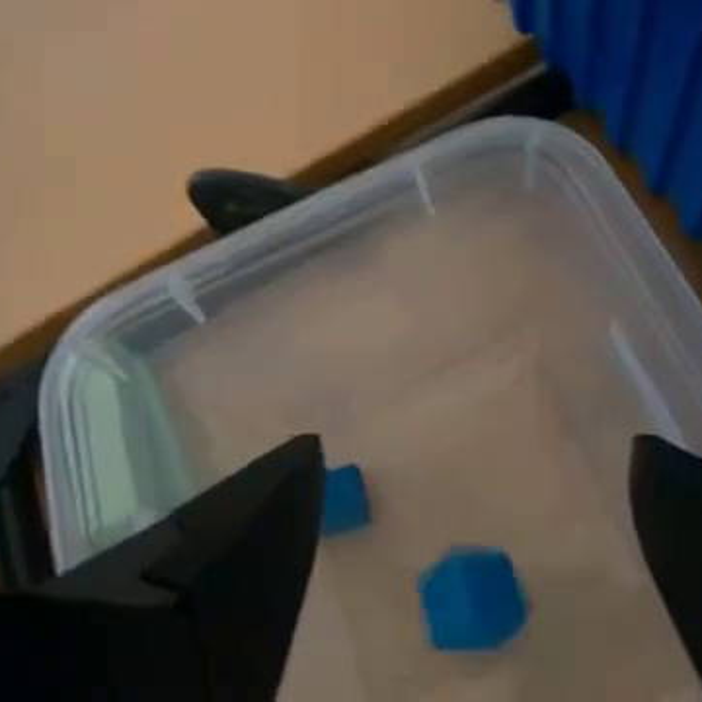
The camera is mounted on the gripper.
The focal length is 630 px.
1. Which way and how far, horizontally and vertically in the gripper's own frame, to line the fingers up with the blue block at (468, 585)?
The gripper should go 0.9cm right and 13.0cm down.
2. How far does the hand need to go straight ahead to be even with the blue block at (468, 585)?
The blue block at (468, 585): 12.5cm.
